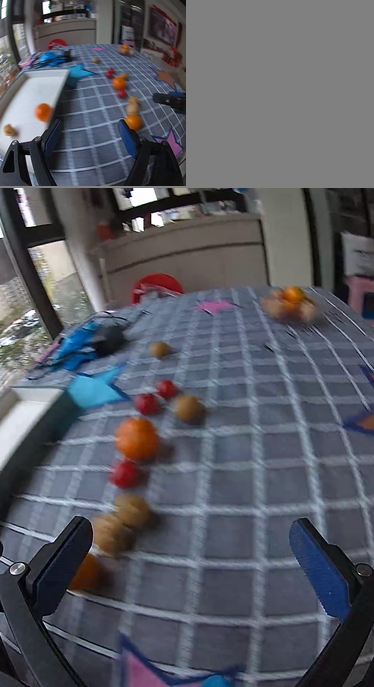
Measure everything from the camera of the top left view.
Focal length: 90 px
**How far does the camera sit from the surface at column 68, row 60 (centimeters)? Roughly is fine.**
Around 37 cm.

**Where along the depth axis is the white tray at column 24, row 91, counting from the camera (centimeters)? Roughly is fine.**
Looks like 23 cm.

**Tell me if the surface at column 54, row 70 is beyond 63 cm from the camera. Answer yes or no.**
No.

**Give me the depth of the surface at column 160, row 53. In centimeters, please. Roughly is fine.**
About 214 cm.

